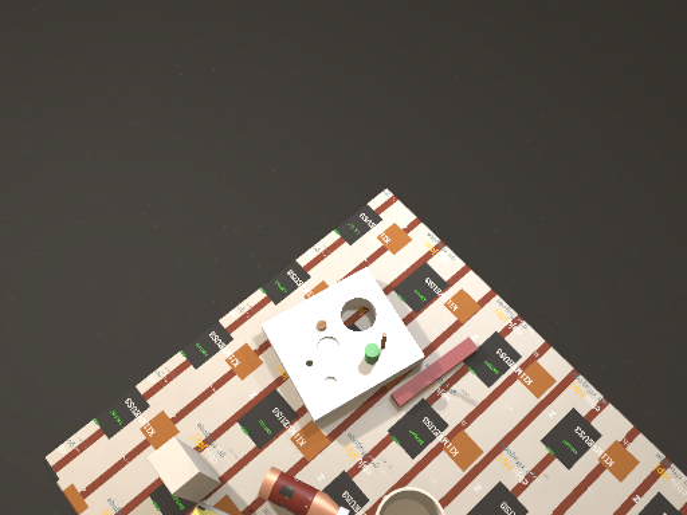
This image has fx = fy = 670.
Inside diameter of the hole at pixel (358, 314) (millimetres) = 54
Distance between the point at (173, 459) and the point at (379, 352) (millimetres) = 303
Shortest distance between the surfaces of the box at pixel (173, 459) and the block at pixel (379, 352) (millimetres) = 152
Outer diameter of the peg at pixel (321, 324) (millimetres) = 15
